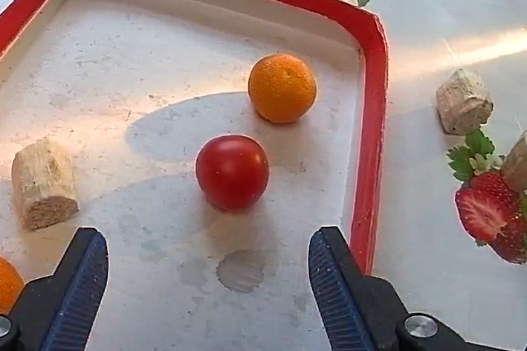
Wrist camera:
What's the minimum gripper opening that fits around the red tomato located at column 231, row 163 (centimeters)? 3.1
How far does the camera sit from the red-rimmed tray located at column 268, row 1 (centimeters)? 28.2
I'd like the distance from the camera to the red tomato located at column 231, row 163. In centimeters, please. 19.1
